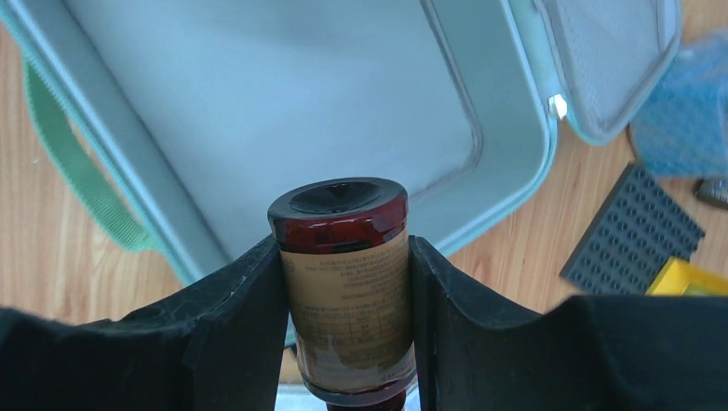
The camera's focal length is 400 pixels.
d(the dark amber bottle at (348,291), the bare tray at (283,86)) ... 193 millimeters.
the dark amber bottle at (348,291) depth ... 114 millimeters.
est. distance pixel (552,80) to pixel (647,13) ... 146 millimeters.
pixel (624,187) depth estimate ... 365 millimeters.
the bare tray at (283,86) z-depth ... 268 millimeters.
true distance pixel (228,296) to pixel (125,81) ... 213 millimeters.
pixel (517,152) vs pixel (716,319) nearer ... Pixel (716,319).
